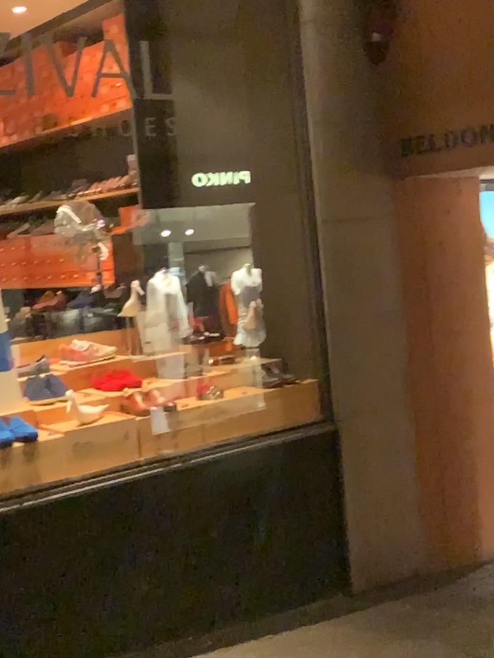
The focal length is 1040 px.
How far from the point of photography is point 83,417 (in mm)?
4655

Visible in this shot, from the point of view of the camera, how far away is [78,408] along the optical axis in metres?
4.72

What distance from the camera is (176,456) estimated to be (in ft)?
15.7

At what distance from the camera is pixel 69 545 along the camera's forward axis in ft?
14.7

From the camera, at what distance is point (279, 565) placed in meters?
5.09

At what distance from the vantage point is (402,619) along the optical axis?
193 inches
